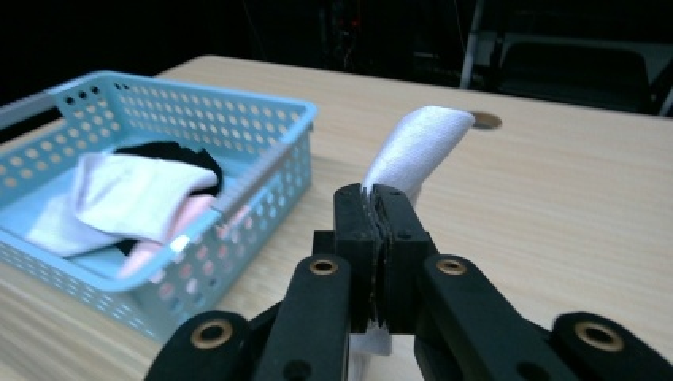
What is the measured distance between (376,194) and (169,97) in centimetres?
34.3

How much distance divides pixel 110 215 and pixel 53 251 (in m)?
0.059

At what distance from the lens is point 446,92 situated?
0.503 meters

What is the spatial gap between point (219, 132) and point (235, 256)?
0.170 metres

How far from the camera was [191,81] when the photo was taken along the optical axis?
0.586m

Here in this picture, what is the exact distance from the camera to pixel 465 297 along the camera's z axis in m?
0.061

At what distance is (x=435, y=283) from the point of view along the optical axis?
2.57 inches

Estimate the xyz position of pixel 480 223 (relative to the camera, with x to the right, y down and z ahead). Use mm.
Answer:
(125, 29, 299)

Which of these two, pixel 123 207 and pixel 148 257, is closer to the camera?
pixel 148 257

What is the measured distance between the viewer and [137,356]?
0.221 m

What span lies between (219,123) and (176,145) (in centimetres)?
6.1

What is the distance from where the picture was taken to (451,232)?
0.959ft

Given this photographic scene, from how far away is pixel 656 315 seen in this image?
22.8 centimetres

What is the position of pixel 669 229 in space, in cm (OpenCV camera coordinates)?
(27.7, 3.3, 28.5)

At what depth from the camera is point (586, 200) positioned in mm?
315

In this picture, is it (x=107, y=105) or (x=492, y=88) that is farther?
(x=492, y=88)

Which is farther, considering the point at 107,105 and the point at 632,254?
the point at 107,105
